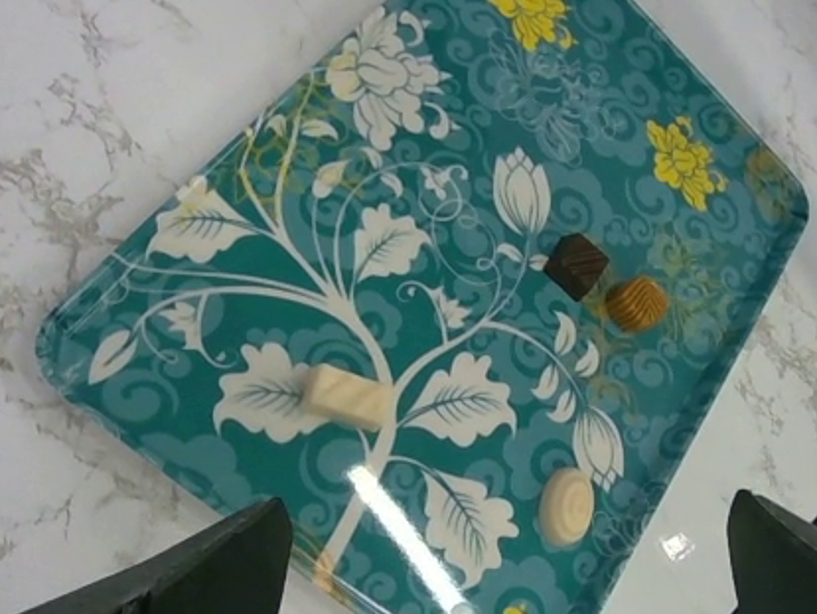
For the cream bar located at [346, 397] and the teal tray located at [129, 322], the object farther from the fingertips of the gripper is the teal tray.
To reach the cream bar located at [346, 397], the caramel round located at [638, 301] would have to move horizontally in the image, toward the left.
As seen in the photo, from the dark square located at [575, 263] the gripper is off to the left.
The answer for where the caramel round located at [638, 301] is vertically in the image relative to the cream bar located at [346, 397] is up.
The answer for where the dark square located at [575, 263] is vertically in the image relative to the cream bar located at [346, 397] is up.
